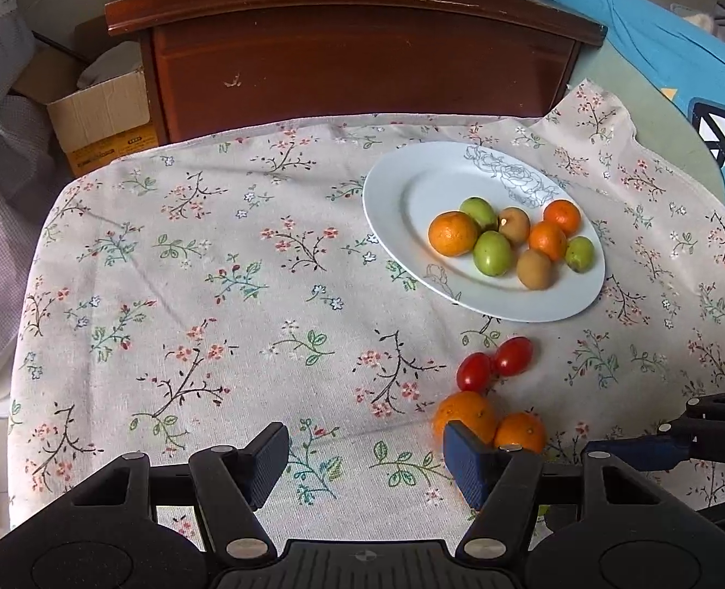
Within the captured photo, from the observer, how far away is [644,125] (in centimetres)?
33.3

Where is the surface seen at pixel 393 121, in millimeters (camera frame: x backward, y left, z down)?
(-387, -31, -178)

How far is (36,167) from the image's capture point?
1.156 feet

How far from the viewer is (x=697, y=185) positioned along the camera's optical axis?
0.280 m

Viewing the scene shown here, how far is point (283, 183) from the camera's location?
31.7 centimetres

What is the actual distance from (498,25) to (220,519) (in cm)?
43.7

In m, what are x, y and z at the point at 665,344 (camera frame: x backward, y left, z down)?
(-0.260, -0.246, 0.035)

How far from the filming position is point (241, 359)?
0.739 ft

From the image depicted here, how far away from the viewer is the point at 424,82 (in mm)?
364

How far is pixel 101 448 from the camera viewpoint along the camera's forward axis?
17.8cm

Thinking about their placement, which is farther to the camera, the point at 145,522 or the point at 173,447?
the point at 173,447

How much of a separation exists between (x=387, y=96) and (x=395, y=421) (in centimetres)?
30.8

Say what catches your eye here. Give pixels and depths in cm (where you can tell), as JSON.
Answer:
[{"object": "dark wooden cabinet", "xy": [356, 60], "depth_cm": 32.5}, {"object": "oranges", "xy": [465, 417]}, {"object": "cloth-covered table", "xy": [203, 283], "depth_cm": 25.7}, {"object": "cardboard box", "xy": [100, 120], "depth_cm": 36.8}]

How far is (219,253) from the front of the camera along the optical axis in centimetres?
27.4

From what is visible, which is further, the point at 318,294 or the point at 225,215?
the point at 225,215

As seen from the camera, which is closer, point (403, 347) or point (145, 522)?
point (145, 522)

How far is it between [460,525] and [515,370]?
0.317 ft

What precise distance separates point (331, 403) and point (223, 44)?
28.7 cm
